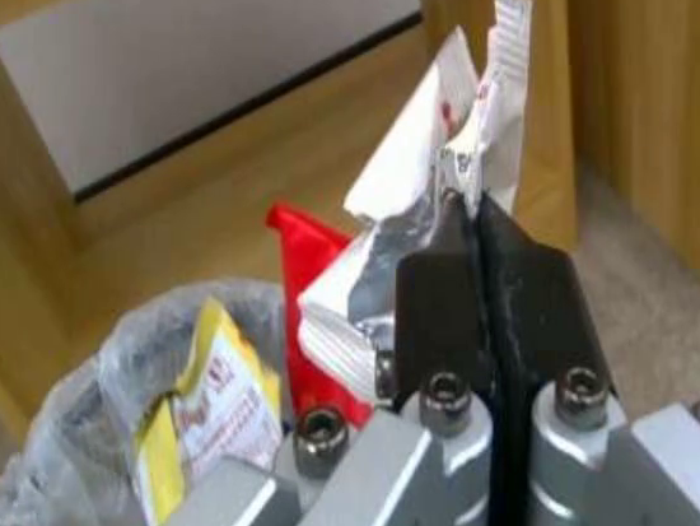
Query: Depth reading at the point at (181, 121), in millimeters?
Result: 1046
Query: How far off is the point at (561, 296) from whoever took this picture, in millimeters?
Result: 112
Query: Depth to the point at (505, 482), please. (in millimeters)
Result: 102
Query: Would you say the point at (307, 21) is behind the point at (662, 460), depth-wise, from the camera's view? Write 1 for yes and 0 for no.
Result: 1
